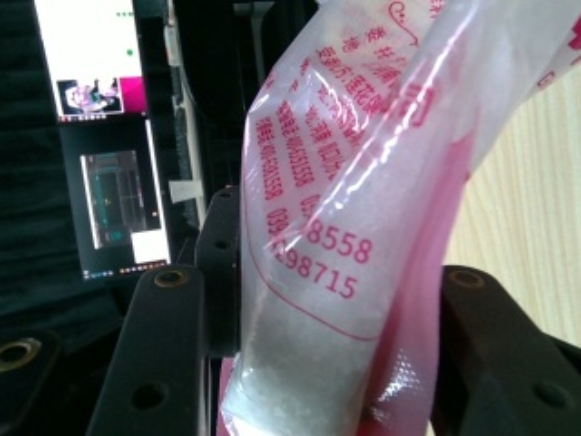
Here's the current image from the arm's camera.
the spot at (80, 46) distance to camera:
6ft
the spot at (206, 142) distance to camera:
4ft
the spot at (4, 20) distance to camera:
7ft
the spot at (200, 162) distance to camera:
5ft
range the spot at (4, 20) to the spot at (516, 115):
9ft
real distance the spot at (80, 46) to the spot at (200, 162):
4ft
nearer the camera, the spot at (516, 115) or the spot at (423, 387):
the spot at (423, 387)
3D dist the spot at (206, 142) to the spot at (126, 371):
4ft
